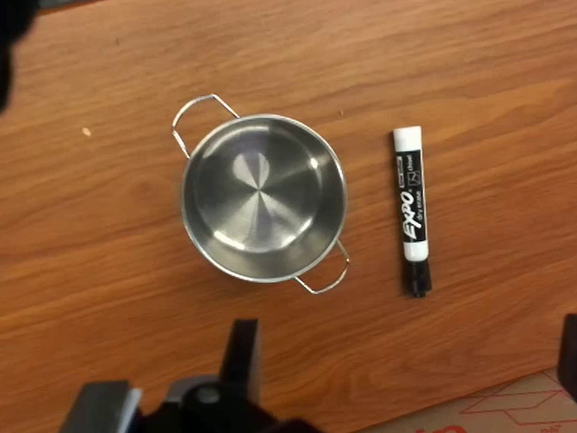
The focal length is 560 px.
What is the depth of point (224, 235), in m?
0.386
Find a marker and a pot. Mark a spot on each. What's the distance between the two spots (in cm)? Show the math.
Marker: pixel (412, 202), depth ≈ 39.4 cm
Pot: pixel (264, 198), depth ≈ 38.8 cm
Offset across the image ≈ 10.4 cm
Depth offset = 39.4 − 38.8 = 0.6 cm
Distance = √(offset across the image² + depth offset²) = √(10.4² + 0.6²) = 10.4 cm
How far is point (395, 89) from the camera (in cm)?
39.0
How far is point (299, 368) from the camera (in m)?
0.422
